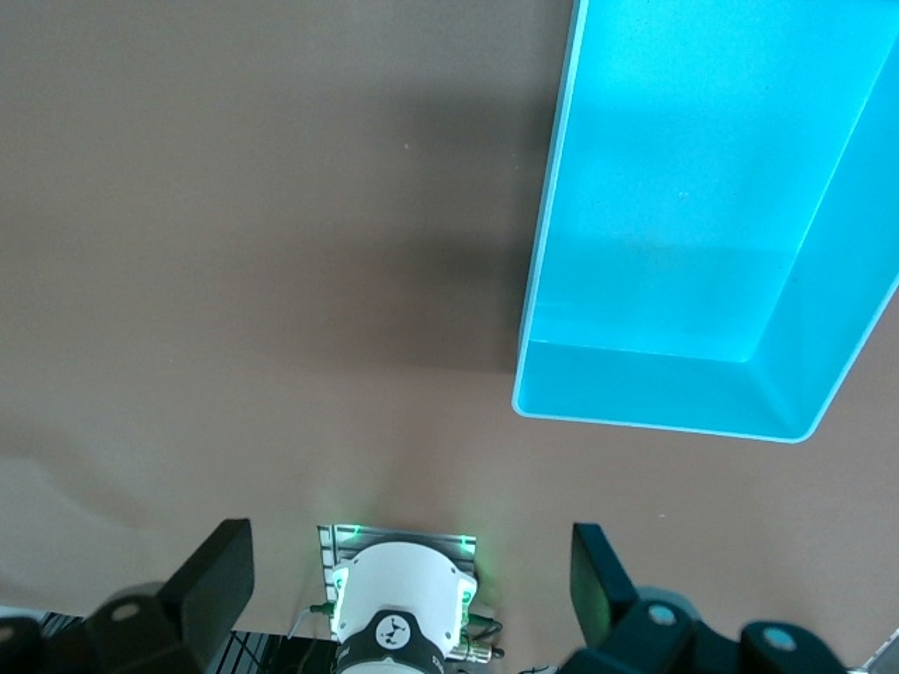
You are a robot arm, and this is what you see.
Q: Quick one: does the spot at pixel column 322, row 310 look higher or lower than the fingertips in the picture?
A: higher
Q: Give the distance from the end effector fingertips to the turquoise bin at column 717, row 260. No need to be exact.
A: 40 cm
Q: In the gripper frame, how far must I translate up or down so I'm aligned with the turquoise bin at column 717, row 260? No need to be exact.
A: 9 cm up
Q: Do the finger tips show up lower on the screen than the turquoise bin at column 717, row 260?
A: yes
